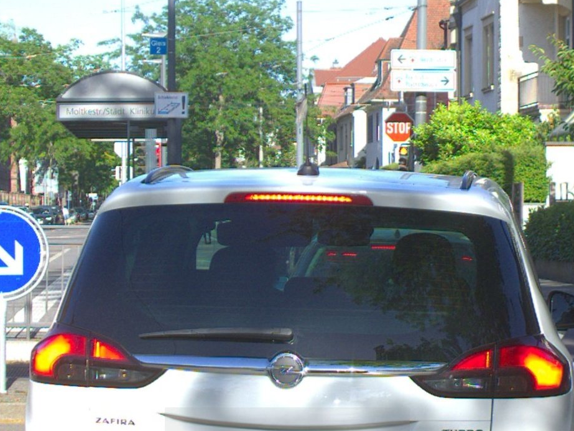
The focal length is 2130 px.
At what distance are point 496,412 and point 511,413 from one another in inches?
2.6

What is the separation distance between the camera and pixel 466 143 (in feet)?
186

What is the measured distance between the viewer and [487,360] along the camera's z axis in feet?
20.6

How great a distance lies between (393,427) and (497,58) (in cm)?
6595

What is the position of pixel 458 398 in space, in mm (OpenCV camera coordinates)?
(502, 532, 6263)

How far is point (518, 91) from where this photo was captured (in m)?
67.5

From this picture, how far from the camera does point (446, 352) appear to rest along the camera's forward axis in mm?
6407

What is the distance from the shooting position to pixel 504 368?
625 cm

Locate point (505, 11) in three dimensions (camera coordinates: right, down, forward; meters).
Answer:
(7.18, -6.66, 70.18)

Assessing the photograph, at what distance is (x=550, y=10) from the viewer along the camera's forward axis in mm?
66969

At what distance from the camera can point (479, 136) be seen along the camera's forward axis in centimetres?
5658

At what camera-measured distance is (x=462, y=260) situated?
6.36 metres

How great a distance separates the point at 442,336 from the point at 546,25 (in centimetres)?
6153

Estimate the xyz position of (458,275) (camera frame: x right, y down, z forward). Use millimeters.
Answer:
(509, 177, 6320)

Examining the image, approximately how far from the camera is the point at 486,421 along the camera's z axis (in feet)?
20.4
